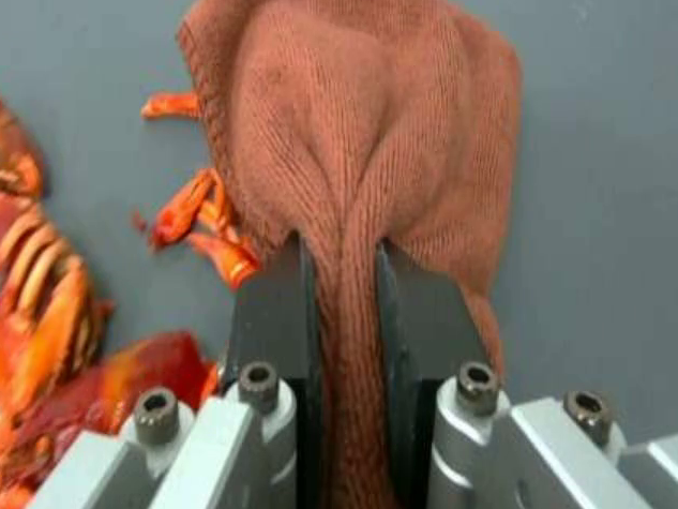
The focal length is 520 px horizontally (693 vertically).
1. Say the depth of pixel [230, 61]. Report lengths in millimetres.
158 millimeters
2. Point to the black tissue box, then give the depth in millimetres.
I can't see the black tissue box here.
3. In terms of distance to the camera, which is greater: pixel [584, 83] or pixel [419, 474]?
pixel [584, 83]
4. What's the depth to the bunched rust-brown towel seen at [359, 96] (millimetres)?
141 millimeters
